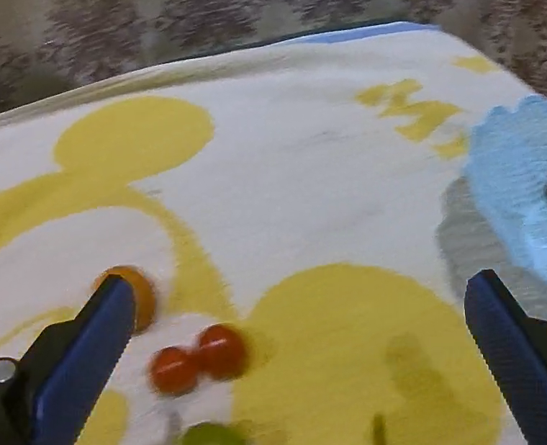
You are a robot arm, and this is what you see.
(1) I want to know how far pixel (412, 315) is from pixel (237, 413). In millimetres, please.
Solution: 112 millimeters
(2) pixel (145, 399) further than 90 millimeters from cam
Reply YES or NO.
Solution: YES
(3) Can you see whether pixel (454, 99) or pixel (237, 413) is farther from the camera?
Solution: pixel (454, 99)
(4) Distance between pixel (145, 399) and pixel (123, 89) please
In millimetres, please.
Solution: 330 millimeters
